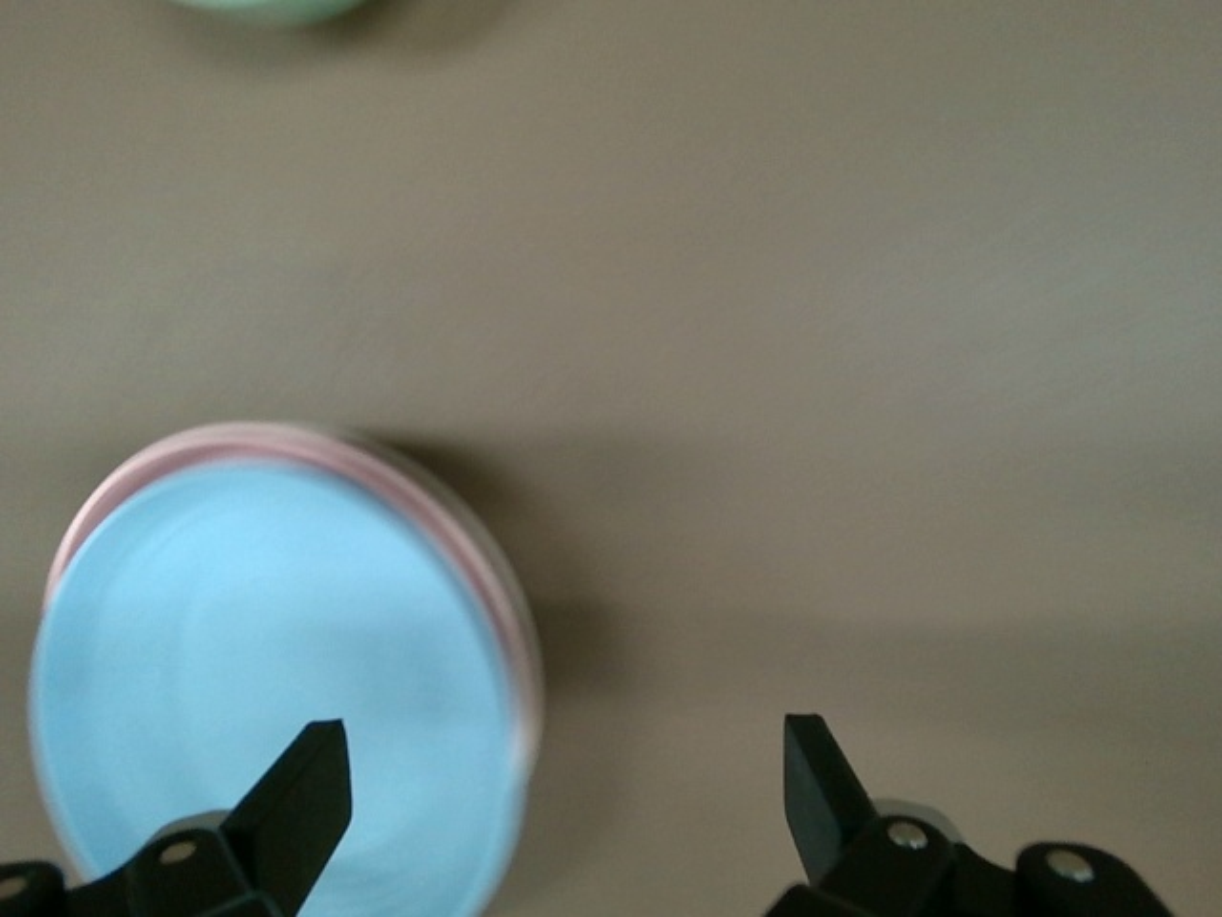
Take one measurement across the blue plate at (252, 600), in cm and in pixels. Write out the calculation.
Physical span ~ 18.0 cm
Edges: (39, 642), (512, 730)
Span in the image = sqrt((512 - 39)**2 + (730 - 642)**2) = 481 px
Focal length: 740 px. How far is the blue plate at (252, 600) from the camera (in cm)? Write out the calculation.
Depth = focal length * physical span / span in the image = 740 * 18.0 / 481 = 27.7 cm
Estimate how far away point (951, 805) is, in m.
0.28
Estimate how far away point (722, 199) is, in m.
0.27
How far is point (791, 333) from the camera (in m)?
0.27
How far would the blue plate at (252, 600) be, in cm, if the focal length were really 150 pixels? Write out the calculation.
Depth = focal length * physical span / span in the image = 150 * 18.0 / 481 = 5.6 cm
